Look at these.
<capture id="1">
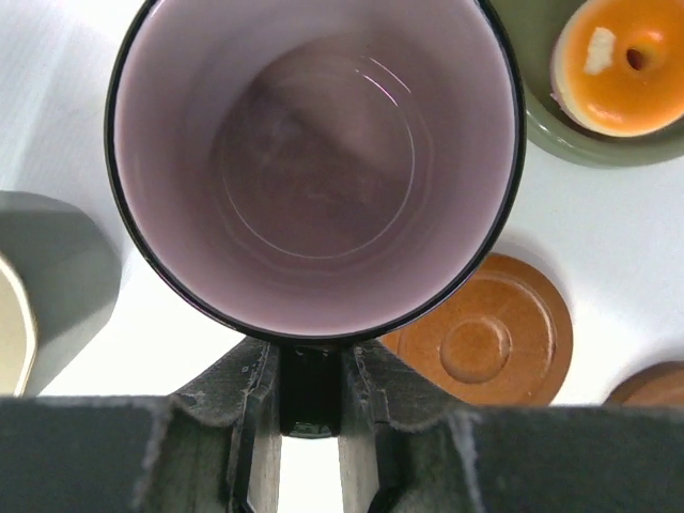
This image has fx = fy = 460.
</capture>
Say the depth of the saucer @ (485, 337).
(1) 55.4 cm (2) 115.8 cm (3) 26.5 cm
(3)
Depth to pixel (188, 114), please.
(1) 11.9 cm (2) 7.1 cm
(1)
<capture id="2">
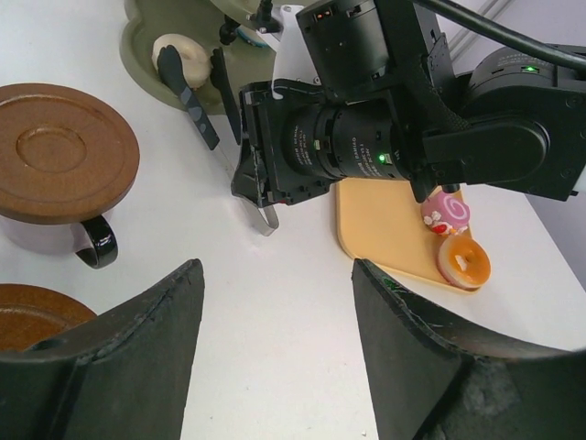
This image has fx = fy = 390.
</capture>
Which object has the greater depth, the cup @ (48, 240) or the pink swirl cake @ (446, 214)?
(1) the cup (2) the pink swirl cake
(2)
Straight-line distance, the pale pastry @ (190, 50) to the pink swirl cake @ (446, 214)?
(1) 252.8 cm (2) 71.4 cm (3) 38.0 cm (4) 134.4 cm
(3)
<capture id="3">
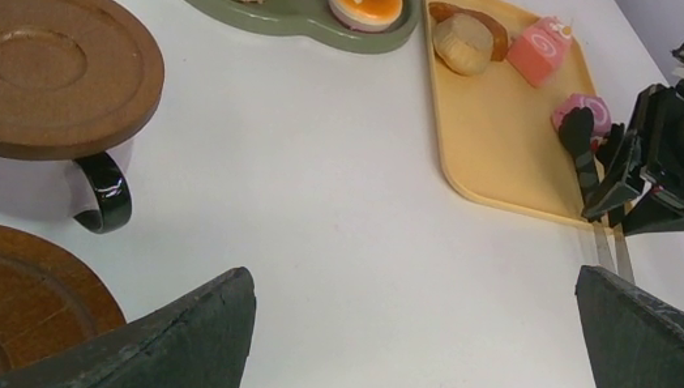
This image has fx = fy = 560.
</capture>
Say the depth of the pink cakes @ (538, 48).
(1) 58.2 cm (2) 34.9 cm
(1)
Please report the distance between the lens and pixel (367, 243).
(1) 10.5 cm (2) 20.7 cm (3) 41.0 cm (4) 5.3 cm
(3)
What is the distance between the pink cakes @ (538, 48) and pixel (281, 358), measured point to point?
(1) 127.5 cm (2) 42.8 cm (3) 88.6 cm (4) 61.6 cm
(2)
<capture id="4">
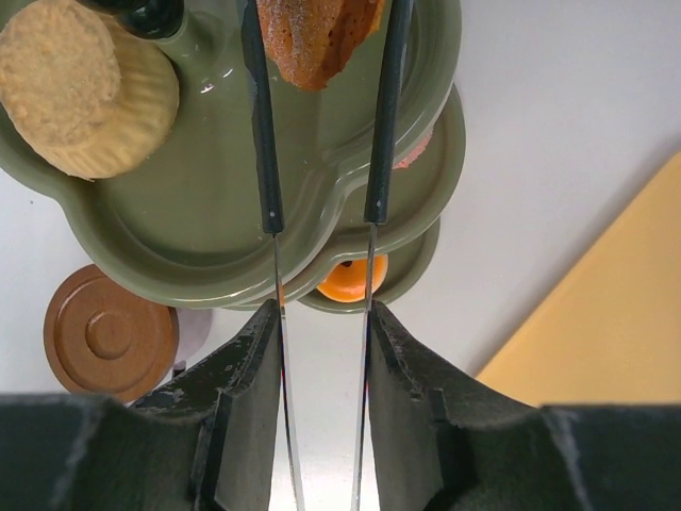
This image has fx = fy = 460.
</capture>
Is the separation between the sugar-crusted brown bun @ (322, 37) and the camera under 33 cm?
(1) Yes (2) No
(1)
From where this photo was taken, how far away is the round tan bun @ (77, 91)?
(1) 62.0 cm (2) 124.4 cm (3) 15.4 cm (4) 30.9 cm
(3)
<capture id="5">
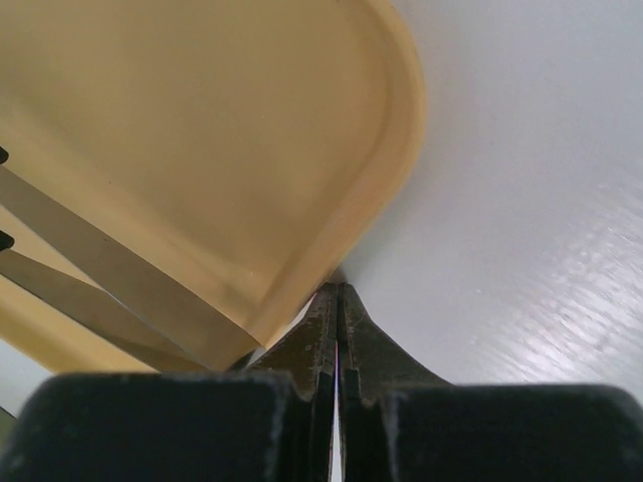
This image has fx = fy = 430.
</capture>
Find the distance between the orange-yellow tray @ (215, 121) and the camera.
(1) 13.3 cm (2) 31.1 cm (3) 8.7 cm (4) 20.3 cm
(1)
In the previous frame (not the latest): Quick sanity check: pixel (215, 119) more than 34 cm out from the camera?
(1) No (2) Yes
(1)
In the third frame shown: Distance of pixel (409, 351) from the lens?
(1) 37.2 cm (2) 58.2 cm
(1)
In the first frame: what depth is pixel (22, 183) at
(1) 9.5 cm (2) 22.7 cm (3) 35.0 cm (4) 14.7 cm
(2)
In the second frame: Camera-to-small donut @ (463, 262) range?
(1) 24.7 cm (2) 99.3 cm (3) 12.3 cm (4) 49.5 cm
(4)
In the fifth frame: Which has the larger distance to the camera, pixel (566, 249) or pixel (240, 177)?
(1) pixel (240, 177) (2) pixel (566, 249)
(1)
